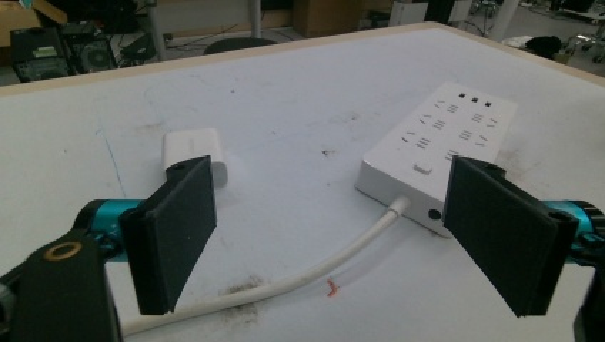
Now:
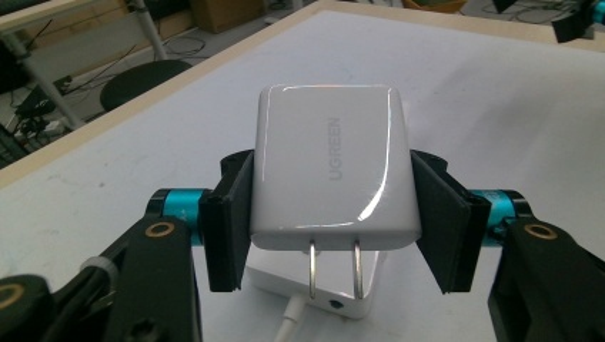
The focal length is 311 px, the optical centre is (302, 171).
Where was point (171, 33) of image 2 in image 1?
[267, 26]
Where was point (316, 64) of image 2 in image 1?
[426, 63]
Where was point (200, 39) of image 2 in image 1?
[290, 37]
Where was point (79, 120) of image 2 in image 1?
hidden
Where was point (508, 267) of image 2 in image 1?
on the gripper
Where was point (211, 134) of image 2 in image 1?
[328, 85]
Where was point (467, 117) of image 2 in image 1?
[567, 137]
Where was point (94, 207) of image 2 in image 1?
[227, 103]
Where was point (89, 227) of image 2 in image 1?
[222, 114]
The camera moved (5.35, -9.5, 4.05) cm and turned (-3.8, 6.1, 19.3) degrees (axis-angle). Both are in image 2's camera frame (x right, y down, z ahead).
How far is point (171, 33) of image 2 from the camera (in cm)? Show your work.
Same point in image 1: (267, 26)
Lens distortion: small
Without the rotation = (267, 26) rotated by (3.8, -6.1, -19.3) degrees = (179, 23)
Shift in y = 23 − 33 = -10 px
Pixels from centre = 23 − 171 = -148 px
Depth = (focal length × move down − pixels from centre × move ahead) ÷ shift = (311 × (-9.5) − (-148) × 4.05) ÷ (-10) = (-2954.5 − (-599.4)) ÷ (-10) = -2355.1 ÷ (-10) = 235.5 cm
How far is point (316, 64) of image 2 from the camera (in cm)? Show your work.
Same point in image 1: (426, 63)
Lens distortion: small
Without the rotation = (426, 63) rotated by (3.8, -6.1, -19.3) degrees = (347, 13)
Shift in y = 13 − 64 = -51 px
Pixels from centre = 13 − 171 = -158 px
Depth = (focal length × move down − pixels from centre × move ahead) ÷ shift = (311 × (-9.5) − (-158) × 4.05) ÷ (-51) = (-2954.5 − (-639.9)) ÷ (-51) = -2314.6 ÷ (-51) = 45.4 cm
